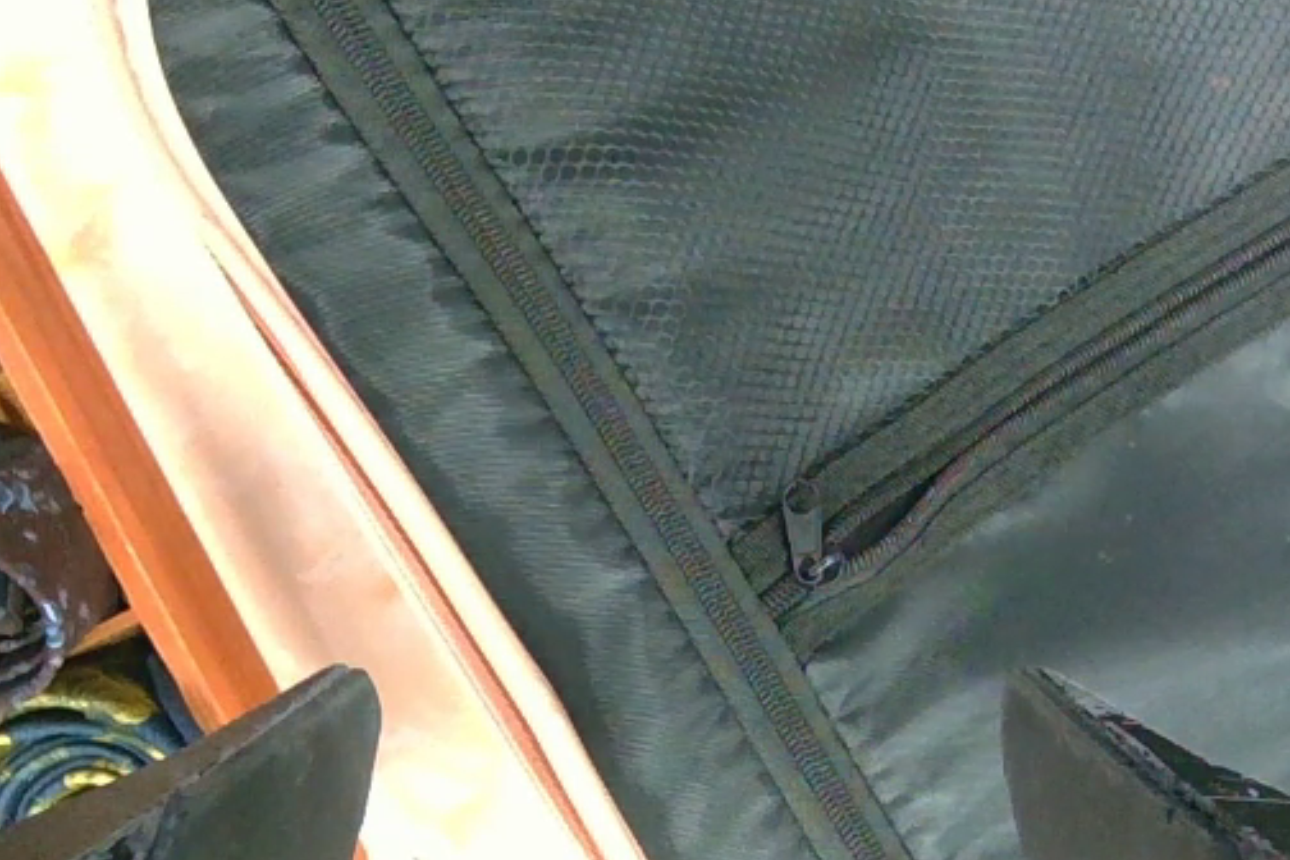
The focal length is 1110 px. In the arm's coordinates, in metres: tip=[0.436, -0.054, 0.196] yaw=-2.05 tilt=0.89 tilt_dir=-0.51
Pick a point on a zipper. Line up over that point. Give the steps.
Zipper: pixel (858, 533)
Spot straight below the gripper: (667, 651)
Error right in the picture ≈ 0.045 m
Error up in the picture ≈ 0.026 m
Picture right, in the arm's axes = (cos(yaw), sin(yaw)) = (cos(-2.05), sin(-2.05)) = (-0.461, -0.887)
Picture up, in the arm's axes = (-sin(yaw), cos(yaw)) = (0.887, -0.461)
Move = error right × picture right + error up × picture up = 0.045 × (-0.461, -0.887) + 0.026 × (0.887, -0.461) = (0.002, -0.052) m
New position = tip + move = (0.436, -0.054) + (0.002, -0.052) = (0.438, -0.106) m
Distance to move = √(0.002² + (-0.052)²) = 0.052 m
Lined up before the move (within 0.02 m)? 0.052 ≥ 0.02, so no
